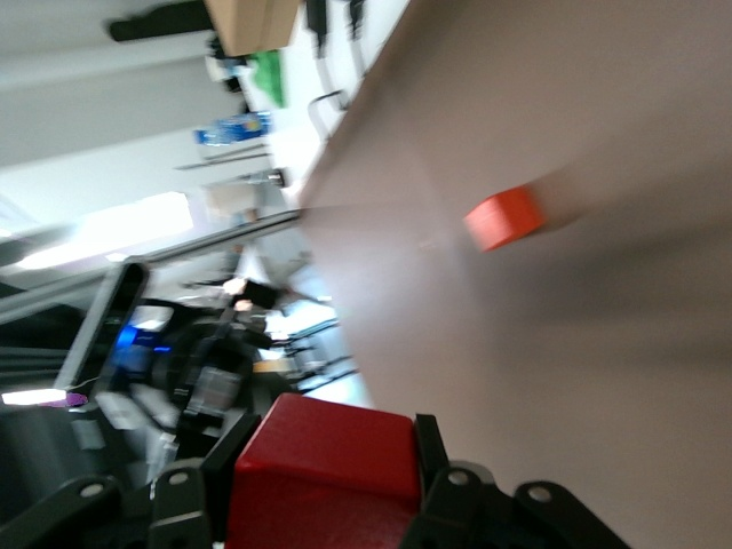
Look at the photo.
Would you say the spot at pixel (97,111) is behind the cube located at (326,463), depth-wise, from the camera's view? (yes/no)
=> yes
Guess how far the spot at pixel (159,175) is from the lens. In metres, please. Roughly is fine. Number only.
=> 2.8
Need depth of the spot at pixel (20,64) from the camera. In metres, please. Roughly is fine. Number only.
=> 2.2
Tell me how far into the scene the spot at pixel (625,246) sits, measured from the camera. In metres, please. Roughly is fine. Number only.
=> 0.4
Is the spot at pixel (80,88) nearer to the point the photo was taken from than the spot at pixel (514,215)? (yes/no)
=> no
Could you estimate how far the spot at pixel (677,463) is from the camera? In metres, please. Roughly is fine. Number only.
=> 0.4
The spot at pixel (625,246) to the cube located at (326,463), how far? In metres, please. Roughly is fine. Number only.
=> 0.4
